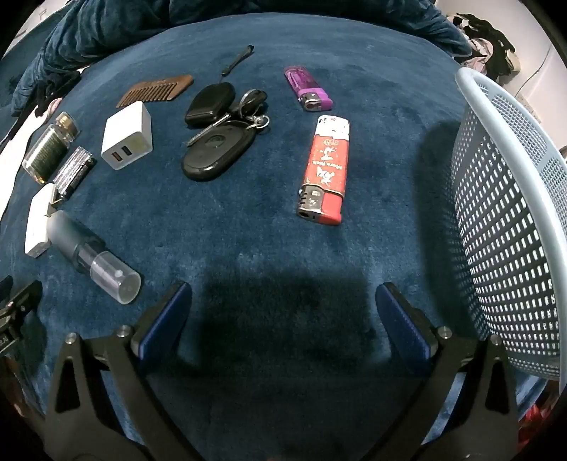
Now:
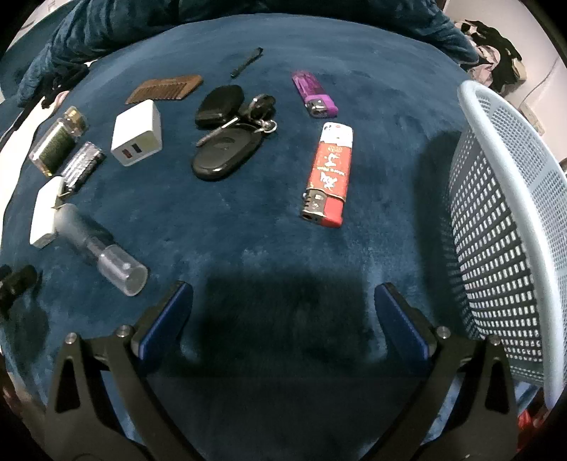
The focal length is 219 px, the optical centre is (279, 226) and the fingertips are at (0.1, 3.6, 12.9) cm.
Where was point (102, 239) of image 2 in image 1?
[94, 246]
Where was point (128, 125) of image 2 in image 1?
[117, 127]
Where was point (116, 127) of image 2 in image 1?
[106, 131]
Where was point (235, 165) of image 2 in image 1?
[227, 163]
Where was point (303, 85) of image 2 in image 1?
[296, 79]
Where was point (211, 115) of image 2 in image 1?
[202, 113]
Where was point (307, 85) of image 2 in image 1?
[300, 79]
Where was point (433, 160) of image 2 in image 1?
[433, 151]
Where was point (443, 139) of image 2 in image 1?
[441, 130]
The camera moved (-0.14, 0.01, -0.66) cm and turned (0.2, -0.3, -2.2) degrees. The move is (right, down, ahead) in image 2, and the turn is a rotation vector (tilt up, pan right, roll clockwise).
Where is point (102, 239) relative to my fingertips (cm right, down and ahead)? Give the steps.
In image 1: (94, 246)
Lens distortion: too large to triangulate
Estimated depth ≈ 11.2 cm
Right of the camera ≈ -12.0 cm
Down from the camera ≈ 0.9 cm
From the fingertips = (right, down, depth) − fingertips = (-12.0, 0.9, 11.2) − (0.1, 3.6, 12.9) = (-12.1, -2.7, -1.7) cm
Is that point where the fingertips would close? no
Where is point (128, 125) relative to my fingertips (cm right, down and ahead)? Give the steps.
In image 1: (117, 127)
Lens distortion: too large to triangulate
Estimated depth ≈ 13.7 cm
Right of the camera ≈ -12.8 cm
Down from the camera ≈ -8.5 cm
From the fingertips = (right, down, depth) − fingertips = (-12.8, -8.5, 13.7) − (0.1, 3.6, 12.9) = (-12.9, -12.1, 0.8) cm
Is that point where the fingertips would close? no
